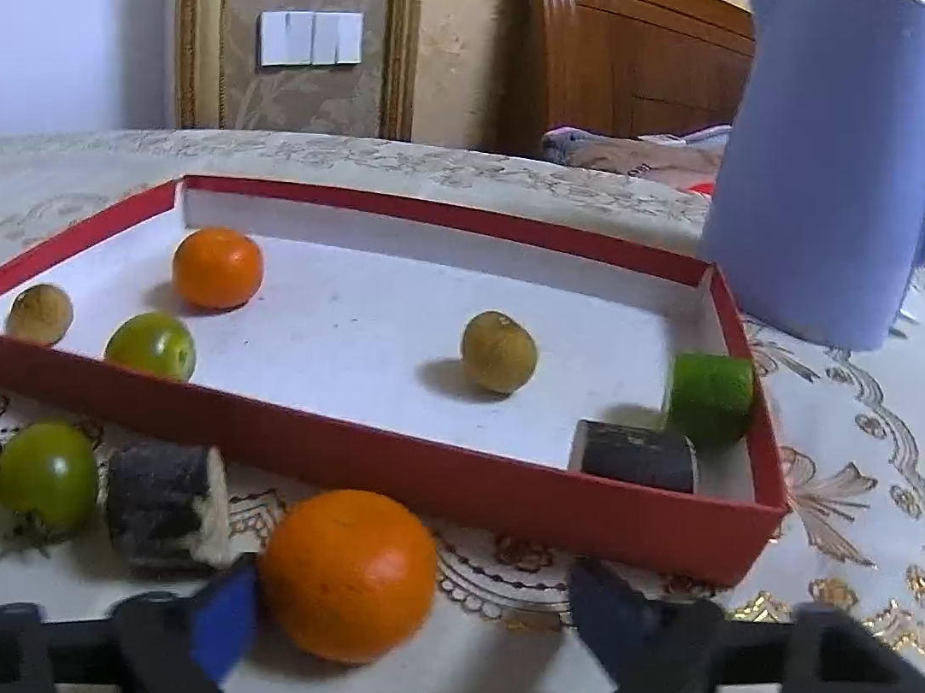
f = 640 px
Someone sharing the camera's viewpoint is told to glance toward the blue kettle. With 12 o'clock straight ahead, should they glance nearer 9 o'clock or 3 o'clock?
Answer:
3 o'clock
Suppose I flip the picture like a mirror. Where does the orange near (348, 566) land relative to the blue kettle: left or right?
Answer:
right
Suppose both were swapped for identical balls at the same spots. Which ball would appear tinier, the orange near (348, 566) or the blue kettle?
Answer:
the blue kettle
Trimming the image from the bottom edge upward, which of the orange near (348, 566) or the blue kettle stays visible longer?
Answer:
the blue kettle
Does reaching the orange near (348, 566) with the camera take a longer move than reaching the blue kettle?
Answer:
no
